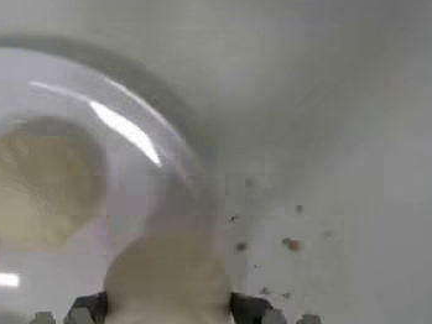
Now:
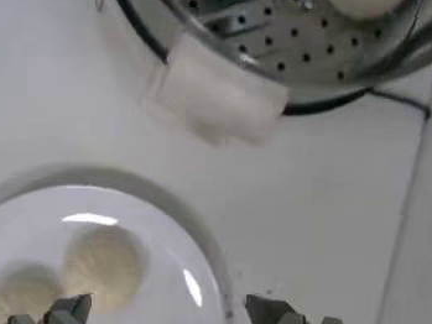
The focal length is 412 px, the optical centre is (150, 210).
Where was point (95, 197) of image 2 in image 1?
[14, 68]
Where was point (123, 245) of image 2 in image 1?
[65, 145]
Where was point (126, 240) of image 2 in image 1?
[68, 136]
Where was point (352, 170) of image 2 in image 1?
[411, 16]
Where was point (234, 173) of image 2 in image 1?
[231, 29]
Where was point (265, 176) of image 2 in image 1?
[279, 31]
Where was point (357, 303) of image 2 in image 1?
[431, 217]
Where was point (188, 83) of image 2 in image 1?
out of view
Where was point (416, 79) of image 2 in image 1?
out of view
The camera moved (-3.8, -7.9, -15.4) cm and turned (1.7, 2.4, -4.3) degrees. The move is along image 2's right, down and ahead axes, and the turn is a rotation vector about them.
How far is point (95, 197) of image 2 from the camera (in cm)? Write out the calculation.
Same point in image 1: (14, 68)
Lens distortion: small
Without the rotation = (14, 68) rotated by (-1.7, -2.4, 4.3) degrees = (7, 69)
Disparity in y = 69 - 197 = -128 px
Pixels from centre = 69 - 210 = -141 px
Depth = (focal length · move down - pixels from centre · move ahead) / disparity = (412 · (-7.9) - (-141) · (-15.4)) / (-128) = (-3254.8 - 2171.4) / (-128) = -5426.2 / (-128) = 42.4 cm
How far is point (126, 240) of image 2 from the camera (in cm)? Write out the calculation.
Same point in image 1: (68, 136)
Lens distortion: small
Without the rotation = (68, 136) rotated by (-1.7, -2.4, 4.3) degrees = (56, 141)
Disparity in y = 141 - 240 = -99 px
Pixels from centre = 141 - 210 = -69 px
Depth = (focal length · move down - pixels from centre · move ahead) / disparity = (412 · (-7.9) - (-69) · (-15.4)) / (-99) = (-3254.8 - 1062.6) / (-99) = -4317.4 / (-99) = 43.6 cm
